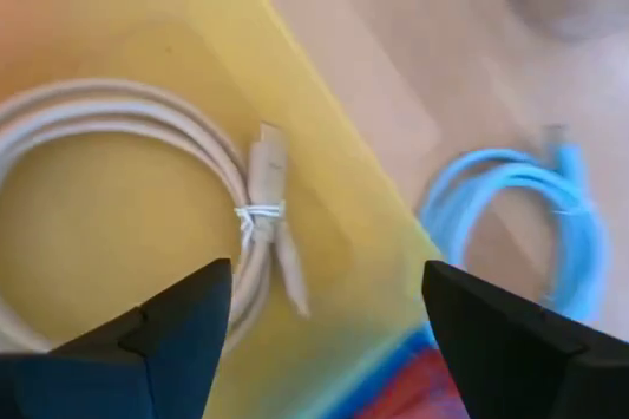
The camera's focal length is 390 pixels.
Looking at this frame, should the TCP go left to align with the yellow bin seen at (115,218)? yes
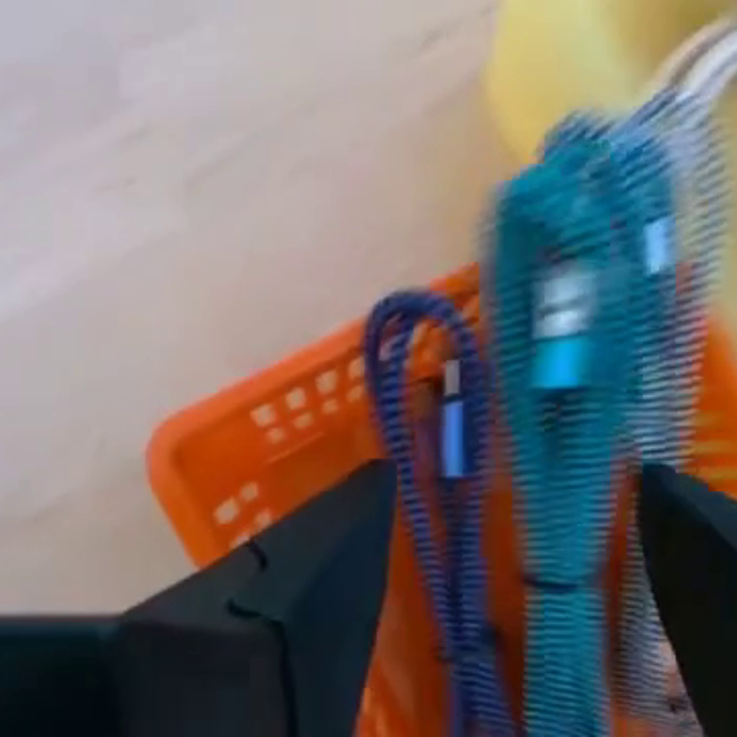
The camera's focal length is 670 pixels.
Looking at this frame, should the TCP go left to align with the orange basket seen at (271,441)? yes
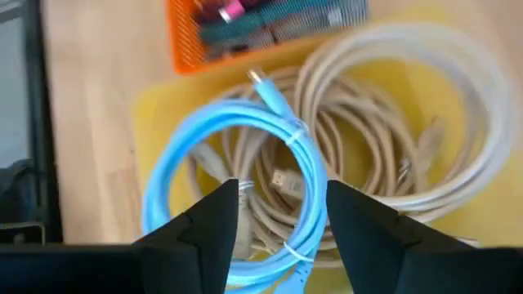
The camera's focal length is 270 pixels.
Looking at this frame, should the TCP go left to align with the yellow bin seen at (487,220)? no
